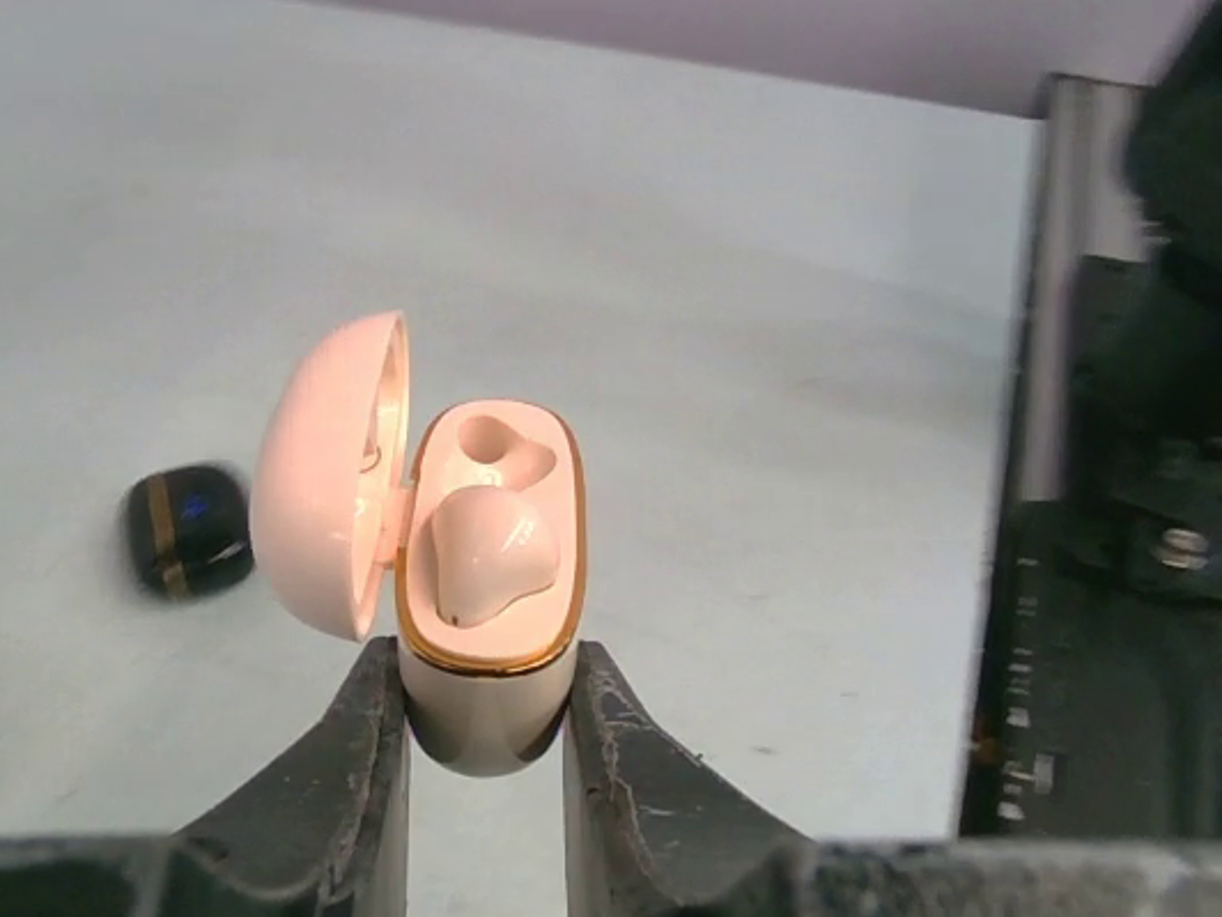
Left/right direction to push the glossy white bud at [483, 555] to the black bud at [187, 529]: left.
the depth move for the black bud at [187, 529] to reach the glossy white bud at [483, 555], relative to the camera, is closer
